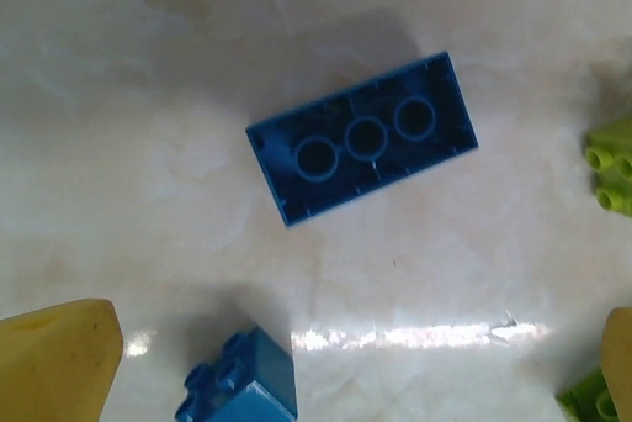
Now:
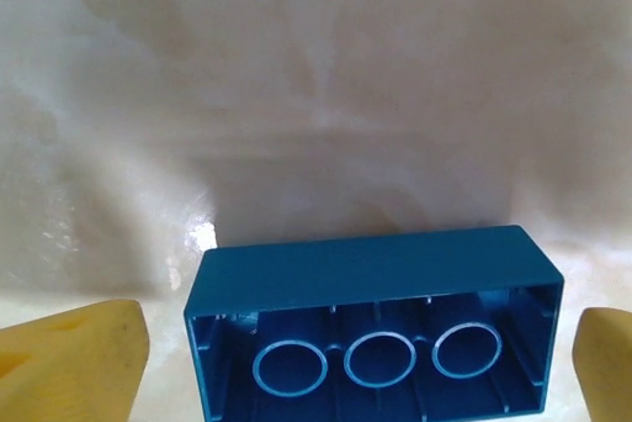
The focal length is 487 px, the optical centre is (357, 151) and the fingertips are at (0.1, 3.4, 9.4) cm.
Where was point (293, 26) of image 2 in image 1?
out of view
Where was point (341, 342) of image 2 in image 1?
[339, 133]
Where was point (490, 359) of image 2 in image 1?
[432, 121]
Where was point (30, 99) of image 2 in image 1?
[130, 65]
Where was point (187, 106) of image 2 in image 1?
[215, 44]
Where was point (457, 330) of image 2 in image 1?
[403, 105]
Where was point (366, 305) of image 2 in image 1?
[344, 103]
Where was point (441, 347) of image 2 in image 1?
[398, 119]
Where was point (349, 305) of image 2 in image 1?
[333, 100]
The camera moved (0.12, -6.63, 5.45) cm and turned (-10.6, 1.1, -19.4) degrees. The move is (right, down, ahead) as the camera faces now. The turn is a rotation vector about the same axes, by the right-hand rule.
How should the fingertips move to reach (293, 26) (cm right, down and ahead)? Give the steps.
Match in image 1: out of view, so can't triangulate
Estimated depth ~ 8.5 cm
Right of the camera = (x - centre x) * depth / focal length = (293 - 357) * 8.5 / 487 = -1.1 cm
Down from the camera = (y - centre y) * depth / focal length = (26 - 151) * 8.5 / 487 = -2.2 cm
From the fingertips = (right, down, depth) - fingertips = (-1.1, -2.2, 8.5) - (0.1, 3.4, 9.4) = (-1.2, -5.6, -0.9) cm
Is that point where the fingertips would close? no
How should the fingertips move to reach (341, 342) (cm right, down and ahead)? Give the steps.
Match in image 1: (339, 133)
Lens distortion: small
With the camera's turn undone = (339, 133) rotated by (10.6, -1.1, 19.4) degrees = (352, 36)
Shift in y = 36 - 342 = -306 px
Pixels from centre = 36 - 151 = -115 px
Depth = (focal length * move down - pixels from centre * move ahead) / shift = (487 * (-6.63) - (-115) * 5.45) / (-306) = (-3228.81 - (-626.75)) / (-306) = -2602.06 / (-306) = 8.5 cm
Right of the camera = (x - centre x) * depth / focal length = (341 - 357) * 8.5 / 487 = -0.3 cm
Down from the camera = (y - centre y) * depth / focal length = (342 - 151) * 8.5 / 487 = 3.3 cm
From the fingertips = (right, down, depth) - fingertips = (-0.3, 3.3, 8.5) - (0.1, 3.4, 9.4) = (-0.4, -0.1, -0.9) cm
Is that point where the fingertips would close? yes
